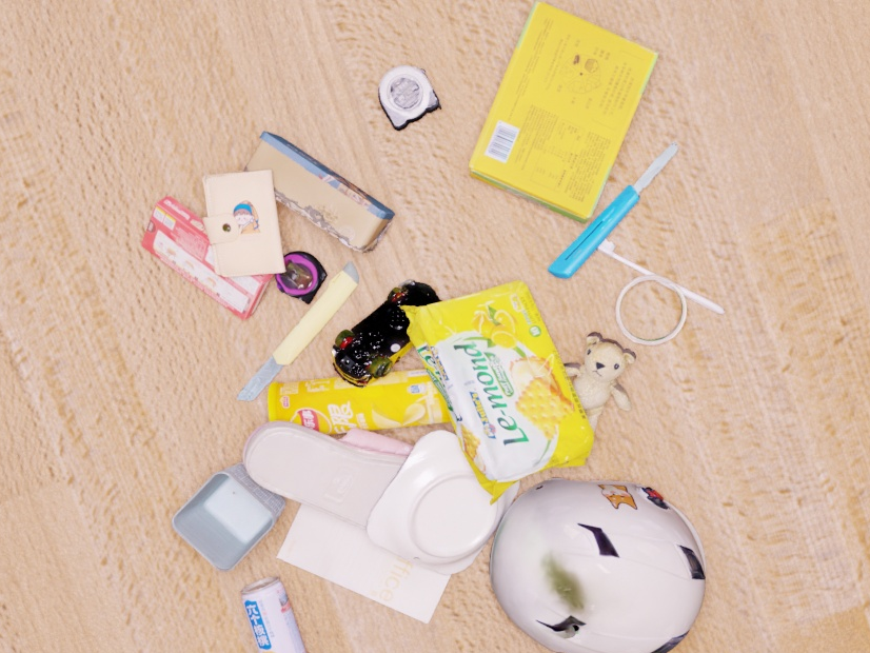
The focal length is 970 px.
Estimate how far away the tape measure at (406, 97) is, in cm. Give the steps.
Opposite edges: (391, 68), (420, 118)
True size ≈ 6.8 cm
Apparent size = √((420 - 391)² + (118 - 68)²) = 58 px
Distance from the camera = focal length × true size / apparent size = 970 × 6.8 / 58 = 113.7 cm
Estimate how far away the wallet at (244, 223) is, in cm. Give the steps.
Opposite edges: (243, 171), (243, 276)
True size ≈ 11.7 cm
Apparent size = 276 - 171 = 105 px
Distance from the camera = focal length × true size / apparent size = 970 × 11.7 / 105 = 108.1 cm
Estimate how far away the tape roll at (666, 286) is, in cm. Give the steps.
Opposite edges: (614, 310), (688, 310)
True size ≈ 9.0 cm
Apparent size = 688 - 614 = 74 px
Distance from the camera = focal length × true size / apparent size = 970 × 9.0 / 74 = 118.0 cm
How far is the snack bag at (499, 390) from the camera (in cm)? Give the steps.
Opposite edges: (462, 296), (540, 471)
True size ≈ 22.1 cm
Apparent size = √((540 - 462)² + (471 - 296)²) = 192 px
Distance from the camera = focal length × true size / apparent size = 970 × 22.1 / 192 = 111.7 cm
